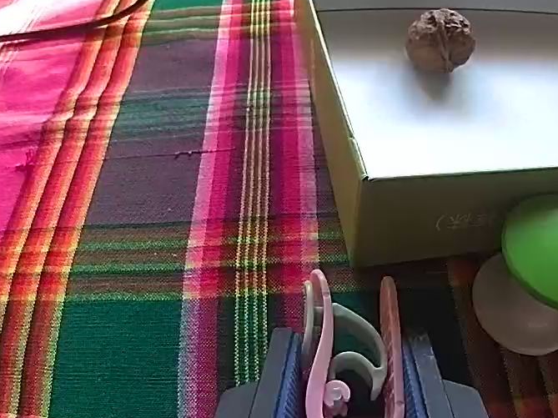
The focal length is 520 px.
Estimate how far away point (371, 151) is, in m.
0.174
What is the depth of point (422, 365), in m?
0.101
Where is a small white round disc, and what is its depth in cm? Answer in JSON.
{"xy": [520, 322], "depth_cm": 13.1}
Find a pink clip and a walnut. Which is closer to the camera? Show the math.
Pink clip: pixel (326, 401), depth ~ 10.8 cm
Walnut: pixel (441, 43), depth ~ 19.0 cm
Compare the depths: 10.8 < 19.0
Answer: pink clip
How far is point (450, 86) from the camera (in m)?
0.201
